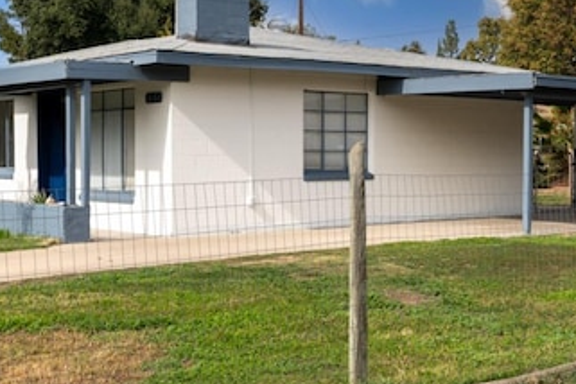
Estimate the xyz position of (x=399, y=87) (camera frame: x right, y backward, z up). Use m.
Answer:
(2.04, -18.42, 1.92)

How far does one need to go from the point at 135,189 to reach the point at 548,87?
22.9 feet

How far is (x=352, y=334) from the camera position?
18.1 feet

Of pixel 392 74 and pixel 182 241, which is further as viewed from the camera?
pixel 392 74

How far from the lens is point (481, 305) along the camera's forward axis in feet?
29.4

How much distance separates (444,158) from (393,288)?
1017cm

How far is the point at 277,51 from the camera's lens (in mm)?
18082

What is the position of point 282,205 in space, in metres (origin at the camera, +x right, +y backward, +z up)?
(-0.09, -17.22, -0.23)

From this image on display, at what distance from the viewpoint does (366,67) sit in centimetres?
1774

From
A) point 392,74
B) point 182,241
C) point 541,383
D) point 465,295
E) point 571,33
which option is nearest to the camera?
point 541,383

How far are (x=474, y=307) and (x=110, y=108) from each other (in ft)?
33.0

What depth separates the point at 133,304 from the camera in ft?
29.3

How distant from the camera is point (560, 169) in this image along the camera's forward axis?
33.1 meters

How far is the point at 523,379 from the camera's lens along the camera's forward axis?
615 cm

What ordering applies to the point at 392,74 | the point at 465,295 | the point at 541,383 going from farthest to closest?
1. the point at 392,74
2. the point at 465,295
3. the point at 541,383

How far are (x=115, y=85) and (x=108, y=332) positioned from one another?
9.84 meters

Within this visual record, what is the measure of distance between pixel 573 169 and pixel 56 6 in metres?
26.5

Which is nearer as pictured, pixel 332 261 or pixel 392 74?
pixel 332 261

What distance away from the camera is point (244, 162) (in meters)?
16.9

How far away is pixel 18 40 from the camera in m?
45.4

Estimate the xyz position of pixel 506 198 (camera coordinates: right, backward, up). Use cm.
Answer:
(462, -2118, -13)

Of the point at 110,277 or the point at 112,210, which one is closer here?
the point at 110,277

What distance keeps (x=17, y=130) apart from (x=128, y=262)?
7.83 meters
